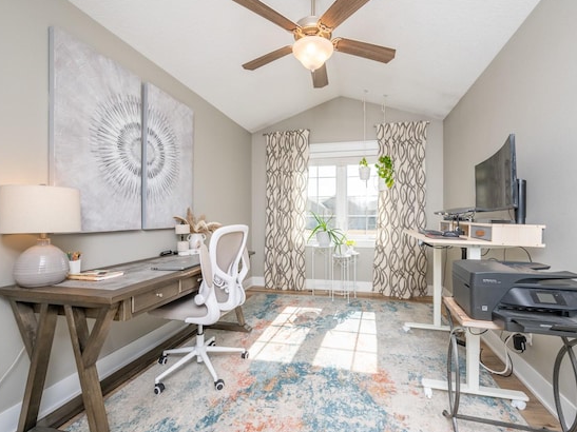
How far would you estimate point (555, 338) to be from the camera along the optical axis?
138 centimetres

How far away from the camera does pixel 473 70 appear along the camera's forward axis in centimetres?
229

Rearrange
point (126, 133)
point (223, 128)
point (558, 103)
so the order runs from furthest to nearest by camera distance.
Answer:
point (223, 128)
point (126, 133)
point (558, 103)

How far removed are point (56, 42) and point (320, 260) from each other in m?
3.40

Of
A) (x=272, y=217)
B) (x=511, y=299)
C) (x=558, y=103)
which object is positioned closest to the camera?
(x=511, y=299)

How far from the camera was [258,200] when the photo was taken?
166 inches

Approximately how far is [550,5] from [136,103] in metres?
2.82

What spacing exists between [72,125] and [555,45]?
9.44ft

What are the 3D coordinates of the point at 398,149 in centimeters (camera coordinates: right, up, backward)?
(156, 94, -355)

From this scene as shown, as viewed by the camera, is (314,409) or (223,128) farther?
(223,128)

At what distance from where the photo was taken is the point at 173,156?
2516mm

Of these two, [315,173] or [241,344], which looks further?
[315,173]

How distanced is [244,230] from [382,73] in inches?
93.2

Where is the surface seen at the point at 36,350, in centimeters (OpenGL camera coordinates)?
(-124, -67, -139)

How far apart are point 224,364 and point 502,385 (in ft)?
6.40

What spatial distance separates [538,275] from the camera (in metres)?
1.07

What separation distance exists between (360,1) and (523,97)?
1300 millimetres

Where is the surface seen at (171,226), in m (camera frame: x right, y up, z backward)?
(-1.07, -0.09, -2.49)

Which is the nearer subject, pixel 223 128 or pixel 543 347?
pixel 543 347

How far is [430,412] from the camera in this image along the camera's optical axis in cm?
144

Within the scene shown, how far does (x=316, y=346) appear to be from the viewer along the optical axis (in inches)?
88.0

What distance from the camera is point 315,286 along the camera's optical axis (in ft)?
13.0

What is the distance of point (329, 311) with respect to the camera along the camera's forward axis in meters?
3.05
